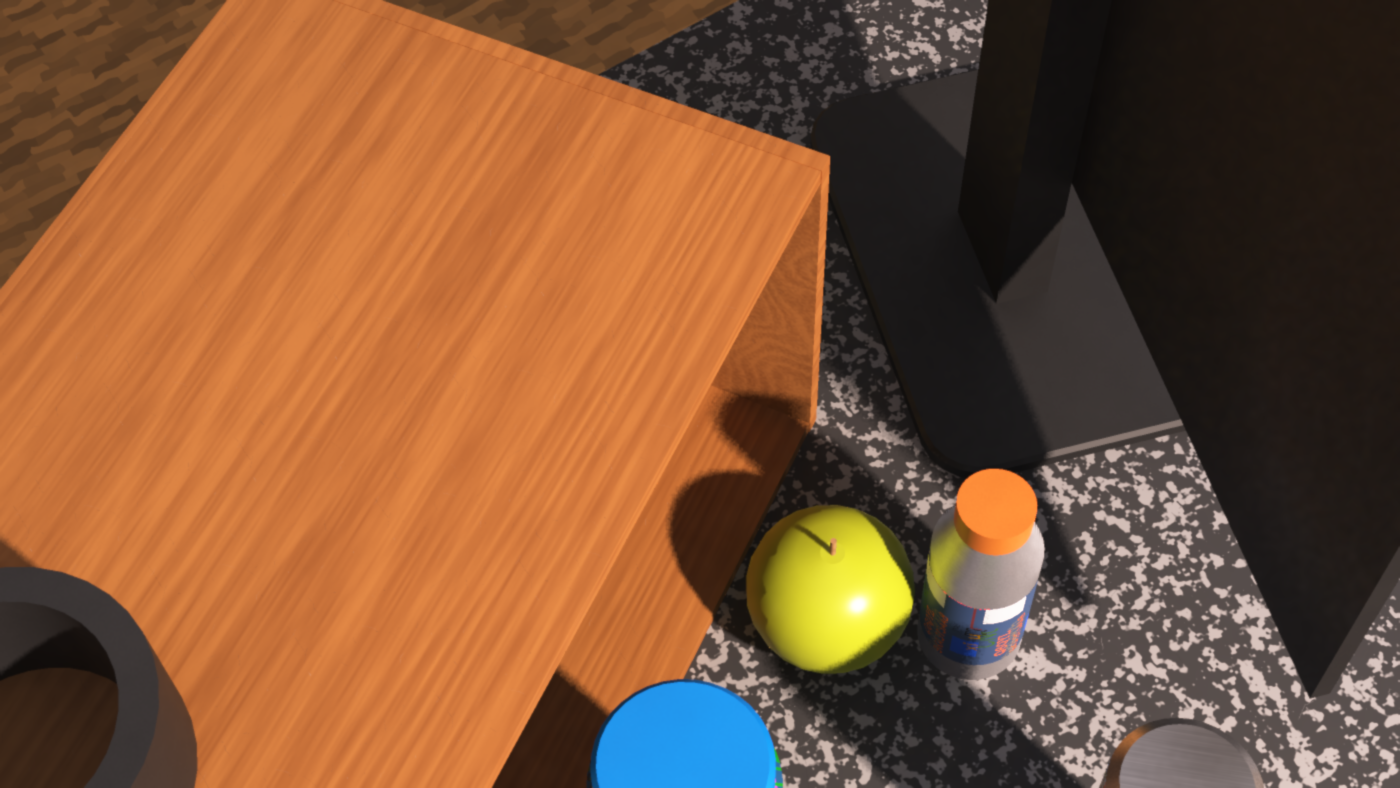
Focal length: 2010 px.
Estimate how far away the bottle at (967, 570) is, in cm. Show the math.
Real size ≈ 4.2 cm
Opposite edges: (928, 561), (1035, 587)
Size in the image = √((1035 − 928)² + (587 − 561)²) = 110 px
Distance = focal length × real size / size in the image = 2010 × 4.2 / 110 = 76.7 cm
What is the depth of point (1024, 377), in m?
0.902
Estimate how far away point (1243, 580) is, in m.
0.858
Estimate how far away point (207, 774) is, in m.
0.623
